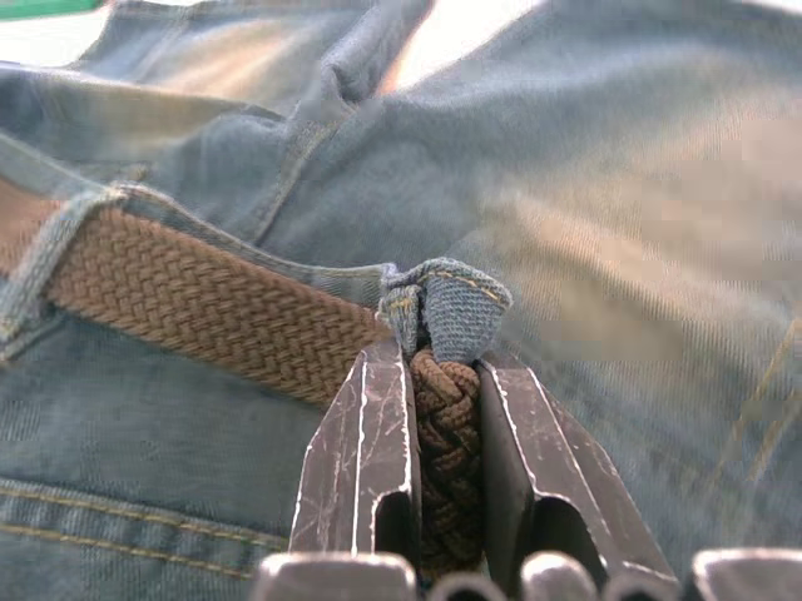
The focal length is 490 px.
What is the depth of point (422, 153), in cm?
20.9
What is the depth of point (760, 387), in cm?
13.2
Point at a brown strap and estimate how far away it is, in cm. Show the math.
Position in the image: (132, 274)
Endpoints: (200, 358), (238, 258)
Size in pixels = sqrt((238 - 200)^2 + (358 - 258)^2) = 107 px
True size: about 2.5 cm
Distance = focal length * true size / size in pixels = 490 * 2.5 / 107 = 11.4 cm
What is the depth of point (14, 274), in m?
0.125
